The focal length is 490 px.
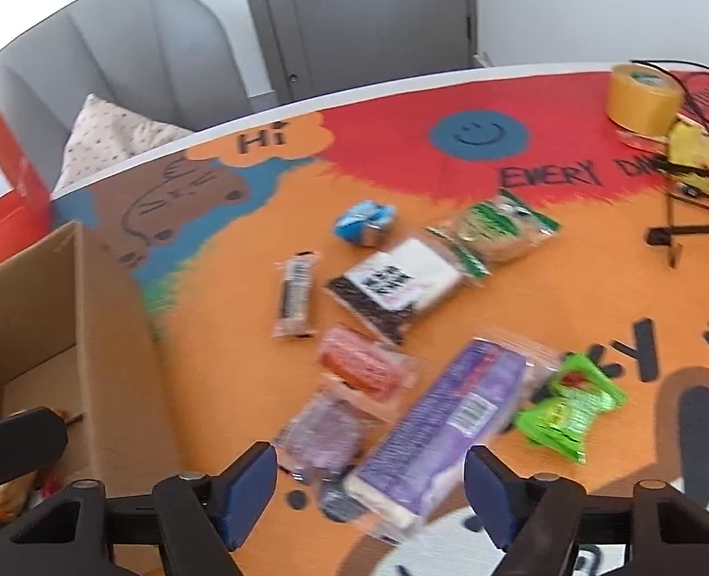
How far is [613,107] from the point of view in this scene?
0.430 m

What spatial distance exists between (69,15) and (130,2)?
4.92 inches

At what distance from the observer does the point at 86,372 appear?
0.664ft

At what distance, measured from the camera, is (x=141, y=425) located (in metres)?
0.229

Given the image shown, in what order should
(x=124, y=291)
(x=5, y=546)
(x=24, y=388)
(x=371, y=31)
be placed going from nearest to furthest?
(x=5, y=546) → (x=124, y=291) → (x=24, y=388) → (x=371, y=31)

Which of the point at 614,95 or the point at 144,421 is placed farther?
the point at 614,95

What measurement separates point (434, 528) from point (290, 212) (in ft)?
0.895

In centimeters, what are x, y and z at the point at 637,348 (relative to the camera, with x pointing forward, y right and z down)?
(27.7, 18.1, 3.5)

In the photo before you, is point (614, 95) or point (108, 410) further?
point (614, 95)

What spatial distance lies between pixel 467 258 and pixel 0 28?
6.675 feet

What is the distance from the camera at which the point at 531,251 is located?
1.116 ft

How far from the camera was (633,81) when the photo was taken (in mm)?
400

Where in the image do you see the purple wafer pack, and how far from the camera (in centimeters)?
(440, 428), 23.5 centimeters

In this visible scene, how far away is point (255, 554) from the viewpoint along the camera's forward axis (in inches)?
9.20

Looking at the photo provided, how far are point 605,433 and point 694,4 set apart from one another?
87.7 cm

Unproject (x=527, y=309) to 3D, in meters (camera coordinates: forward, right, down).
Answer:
(0.309, 0.113, 0.013)

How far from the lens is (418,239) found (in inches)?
13.15

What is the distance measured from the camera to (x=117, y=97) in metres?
0.822
